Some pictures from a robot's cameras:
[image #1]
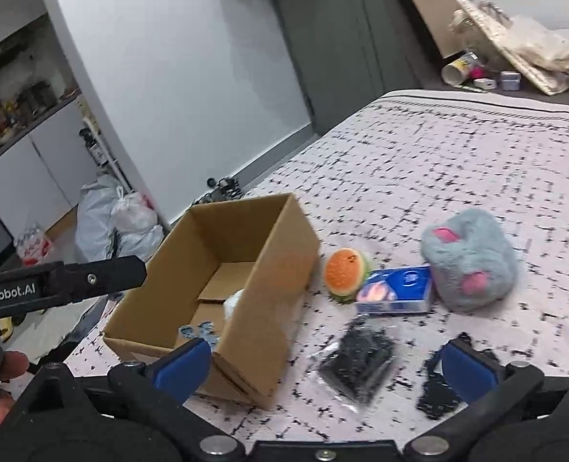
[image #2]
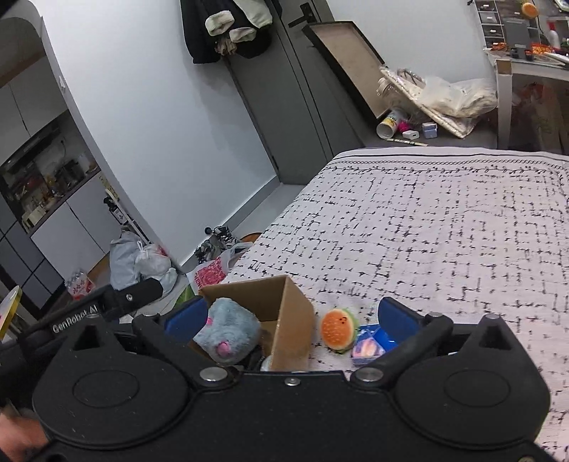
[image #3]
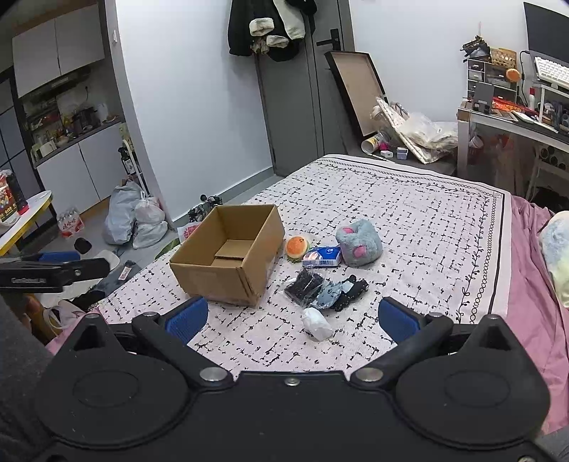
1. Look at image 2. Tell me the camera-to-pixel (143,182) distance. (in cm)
The depth is 117.8cm.
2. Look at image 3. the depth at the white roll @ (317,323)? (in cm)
The depth is 36.8cm.
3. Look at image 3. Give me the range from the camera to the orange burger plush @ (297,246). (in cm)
The depth is 54.9cm.
